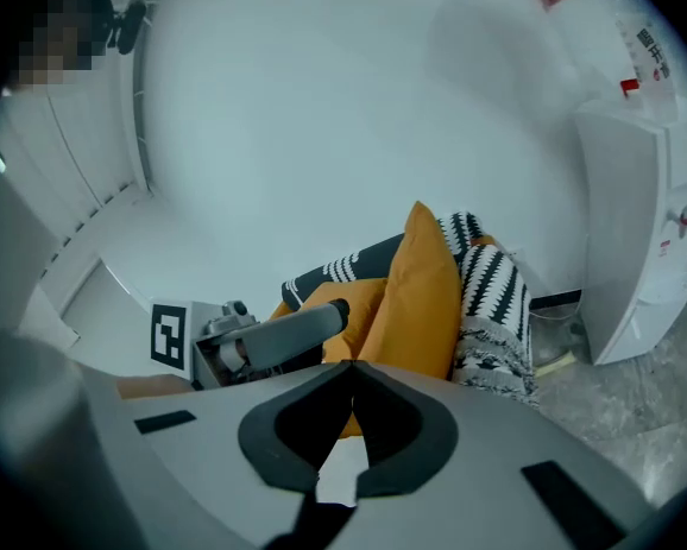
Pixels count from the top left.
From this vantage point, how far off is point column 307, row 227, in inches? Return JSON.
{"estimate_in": 37.3}

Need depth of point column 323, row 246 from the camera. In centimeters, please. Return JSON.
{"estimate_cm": 99.2}

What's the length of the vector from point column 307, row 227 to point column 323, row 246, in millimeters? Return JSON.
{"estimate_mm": 139}

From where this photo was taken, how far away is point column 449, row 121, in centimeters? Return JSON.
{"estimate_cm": 35.1}

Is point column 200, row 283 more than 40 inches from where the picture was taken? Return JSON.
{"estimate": true}

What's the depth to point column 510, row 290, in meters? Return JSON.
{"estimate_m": 0.340}

